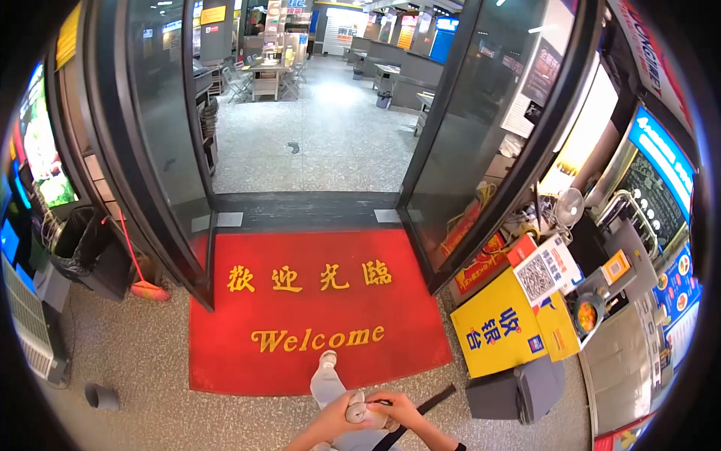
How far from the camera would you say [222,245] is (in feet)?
5.168

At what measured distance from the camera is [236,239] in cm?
166.6

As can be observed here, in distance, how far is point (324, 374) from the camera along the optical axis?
102.0cm

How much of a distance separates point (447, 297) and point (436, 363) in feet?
1.859

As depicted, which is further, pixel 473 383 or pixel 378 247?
pixel 378 247

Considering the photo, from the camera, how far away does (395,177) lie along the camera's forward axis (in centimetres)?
264.7

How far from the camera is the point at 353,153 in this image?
2.860 metres

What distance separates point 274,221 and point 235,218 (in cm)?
34.7

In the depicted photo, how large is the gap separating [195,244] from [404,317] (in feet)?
5.644

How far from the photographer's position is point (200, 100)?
5.049ft

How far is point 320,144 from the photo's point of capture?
285.9 centimetres

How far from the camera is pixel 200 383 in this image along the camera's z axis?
92.0 cm

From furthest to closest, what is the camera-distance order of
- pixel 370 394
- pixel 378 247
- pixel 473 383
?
pixel 378 247
pixel 473 383
pixel 370 394

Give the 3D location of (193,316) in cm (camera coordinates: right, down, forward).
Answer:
(-110.7, 61.0, 116.4)

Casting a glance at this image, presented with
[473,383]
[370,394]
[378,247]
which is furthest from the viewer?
[378,247]

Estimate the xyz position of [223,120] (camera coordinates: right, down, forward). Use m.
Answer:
(-2.265, -1.746, 3.074)

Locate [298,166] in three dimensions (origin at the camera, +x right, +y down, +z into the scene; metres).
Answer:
(-0.671, -0.641, 2.408)

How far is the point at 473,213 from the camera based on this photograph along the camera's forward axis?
1470 mm

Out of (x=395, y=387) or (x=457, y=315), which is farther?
(x=457, y=315)

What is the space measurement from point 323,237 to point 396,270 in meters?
0.646

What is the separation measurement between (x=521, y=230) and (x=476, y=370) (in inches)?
37.90

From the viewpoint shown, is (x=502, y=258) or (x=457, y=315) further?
(x=457, y=315)

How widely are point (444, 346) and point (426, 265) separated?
2.147 feet
